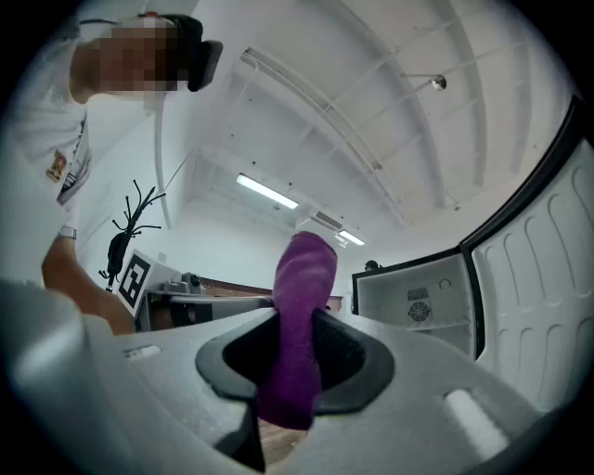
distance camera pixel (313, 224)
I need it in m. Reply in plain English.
Estimated at 3.80 m.
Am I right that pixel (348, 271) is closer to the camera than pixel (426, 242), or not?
No.
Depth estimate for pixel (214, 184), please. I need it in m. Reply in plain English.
Looks like 2.85 m.
